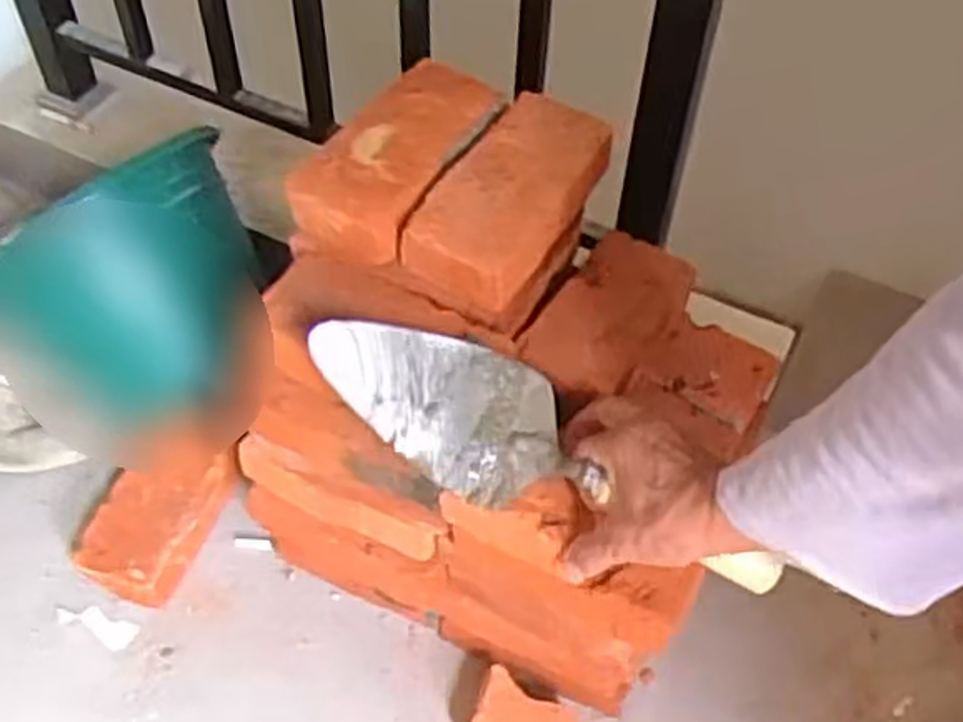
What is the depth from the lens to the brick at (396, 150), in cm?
69.9
